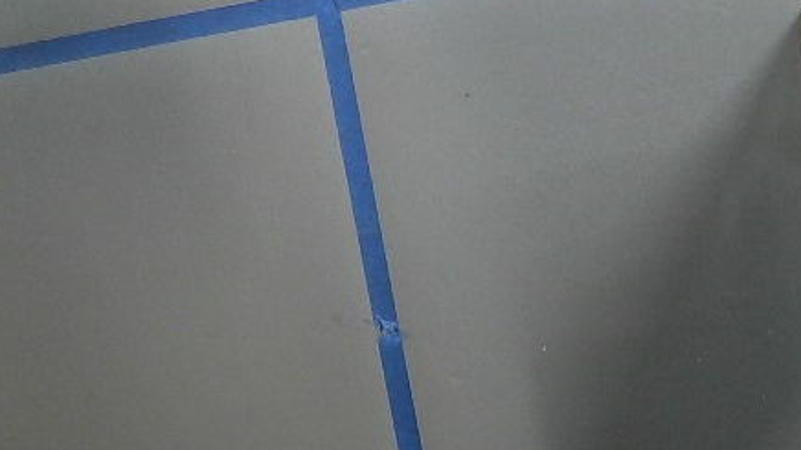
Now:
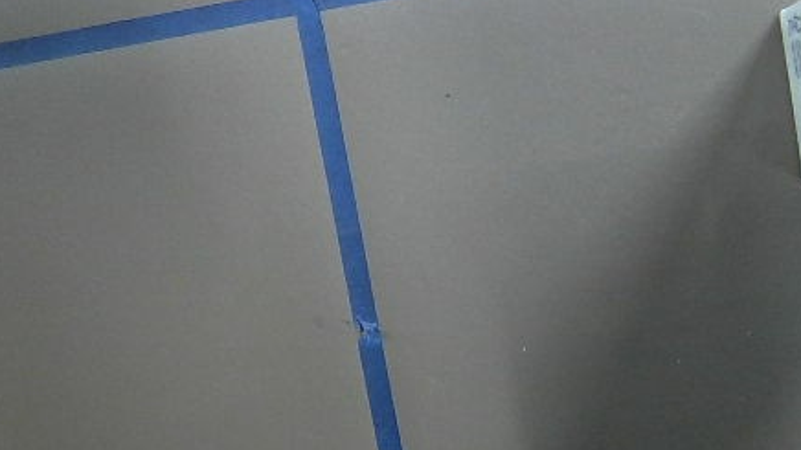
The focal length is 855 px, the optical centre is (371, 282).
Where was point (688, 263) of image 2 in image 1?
[708, 262]
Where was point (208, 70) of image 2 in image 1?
[229, 70]
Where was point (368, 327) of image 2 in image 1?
[387, 326]
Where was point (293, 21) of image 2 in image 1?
[313, 21]
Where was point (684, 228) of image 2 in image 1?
[705, 227]
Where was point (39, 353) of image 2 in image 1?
[61, 352]
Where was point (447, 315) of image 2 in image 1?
[467, 314]
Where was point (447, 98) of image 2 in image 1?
[467, 97]
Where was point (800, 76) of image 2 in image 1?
out of view
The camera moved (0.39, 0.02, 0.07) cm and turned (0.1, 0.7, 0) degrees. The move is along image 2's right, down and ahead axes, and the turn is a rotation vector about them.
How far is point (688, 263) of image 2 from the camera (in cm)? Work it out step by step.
In image 1: (708, 262)
Lens distortion: small
Corrected for the turn = (708, 262) rotated by (-0.1, -0.7, 0) degrees = (696, 264)
Parallax in x = 696 − 688 = 8 px, too small to triangulate
Depth by eye ≈ 35.2 cm
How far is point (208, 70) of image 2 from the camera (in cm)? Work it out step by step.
In image 1: (229, 70)
Lens distortion: small
Corrected for the turn = (229, 70) rotated by (-0.1, -0.7, 0) degrees = (218, 71)
Parallax in x = 218 − 208 = 10 px
Pixels from centre = 218 − 371 = -153 px
Depth = (focal length × move right − pixels from centre × move ahead) ÷ parallax = (855 × 0.39 − (-153) × 0.07) ÷ 10 = (333.45 − (-10.71)) ÷ 10 = 344.16 ÷ 10 = 34.4 cm
